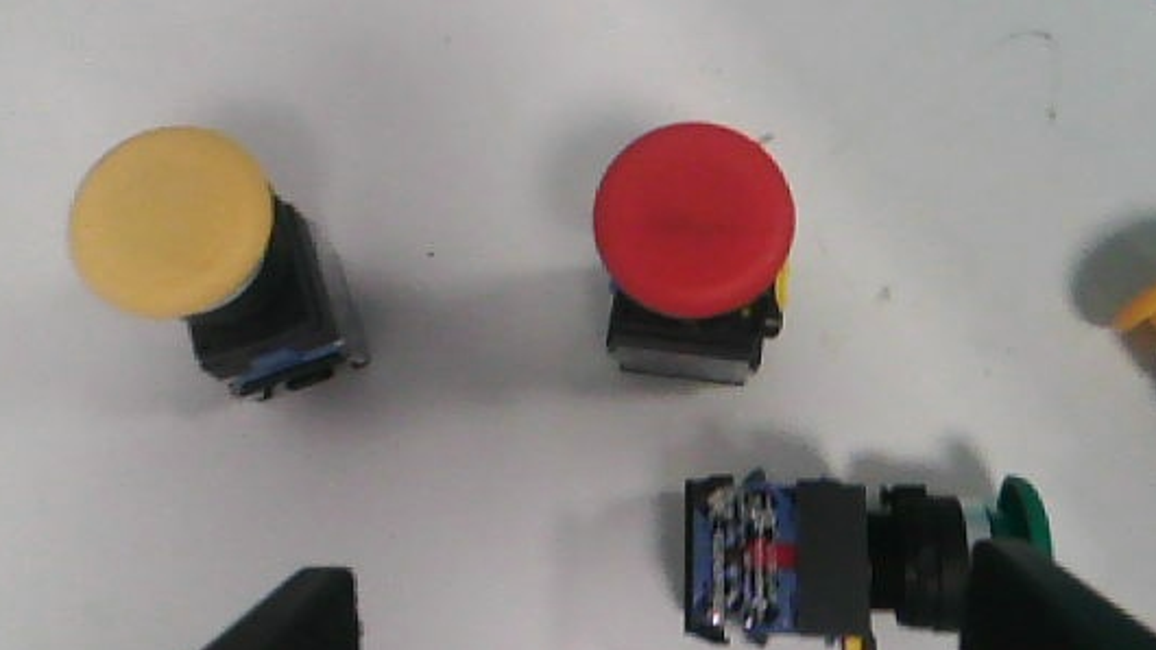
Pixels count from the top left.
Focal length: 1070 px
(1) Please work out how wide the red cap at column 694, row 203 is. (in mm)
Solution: Side to side, the width of the red cap at column 694, row 203 is about 38 millimeters.
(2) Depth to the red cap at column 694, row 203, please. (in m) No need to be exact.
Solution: The red cap at column 694, row 203 appears at a camera distance of 0.20 meters.
